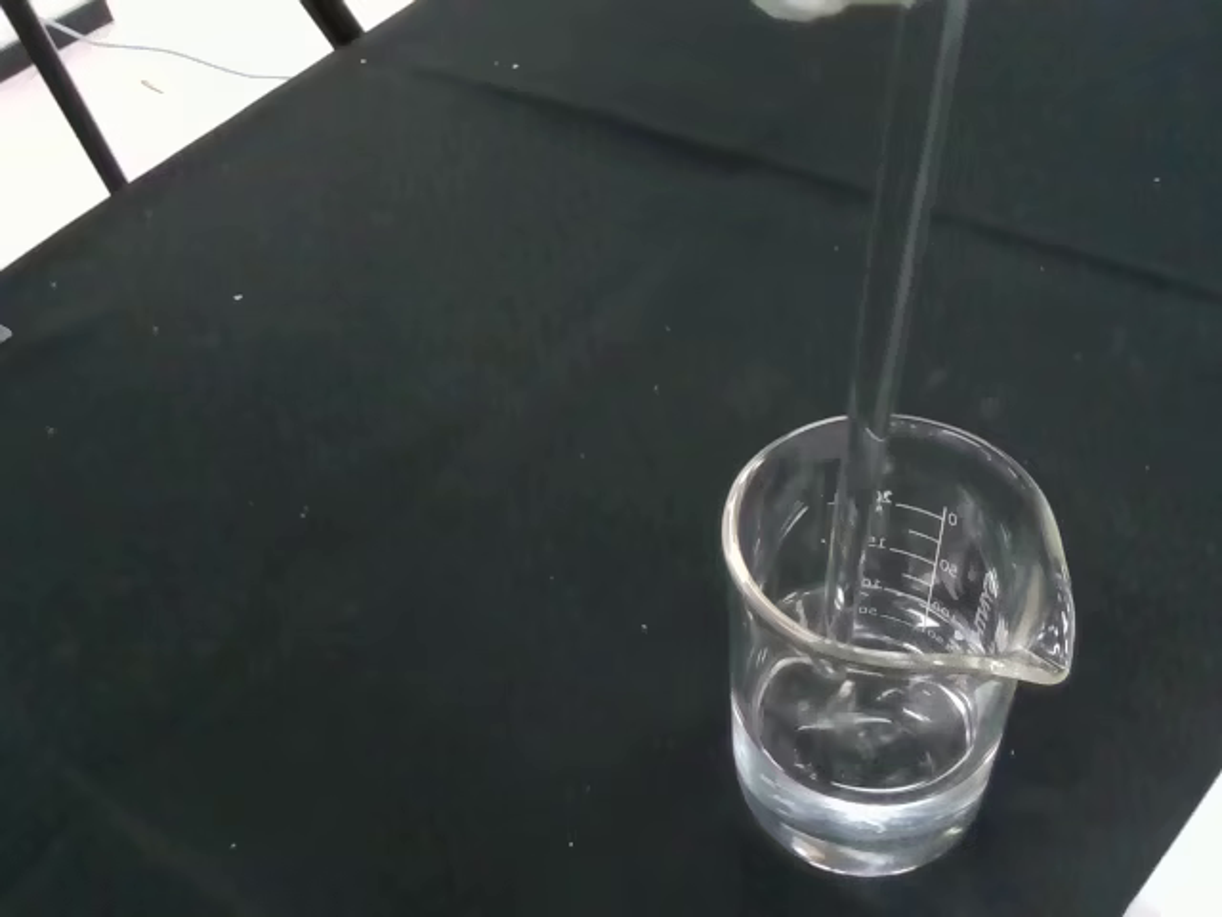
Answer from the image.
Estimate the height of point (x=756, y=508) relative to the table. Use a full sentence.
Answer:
Relative to the table, the height of point (x=756, y=508) is 9.0 cm.
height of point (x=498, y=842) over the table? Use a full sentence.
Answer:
Point (x=498, y=842) is 0.0 cm above the table.
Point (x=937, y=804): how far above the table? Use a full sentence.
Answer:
Measured up from the table, point (x=937, y=804) is at 3.1 cm.
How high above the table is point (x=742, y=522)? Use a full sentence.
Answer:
Measured up from the table, point (x=742, y=522) is at 9.4 cm.
